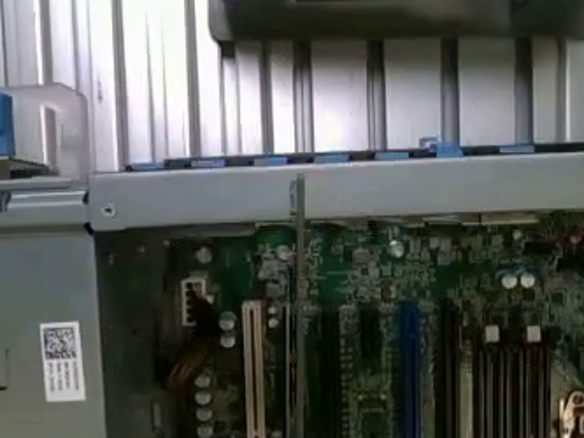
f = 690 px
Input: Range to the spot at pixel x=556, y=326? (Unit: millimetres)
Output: 349 millimetres or so.
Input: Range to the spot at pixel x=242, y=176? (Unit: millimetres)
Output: 210 millimetres or so.
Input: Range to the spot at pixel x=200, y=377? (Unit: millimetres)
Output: 354 millimetres or so.
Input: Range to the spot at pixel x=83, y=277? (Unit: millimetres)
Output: 213 millimetres or so.
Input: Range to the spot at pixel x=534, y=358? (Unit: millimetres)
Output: 362 millimetres or so.
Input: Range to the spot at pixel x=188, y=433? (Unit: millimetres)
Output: 359 millimetres or so.
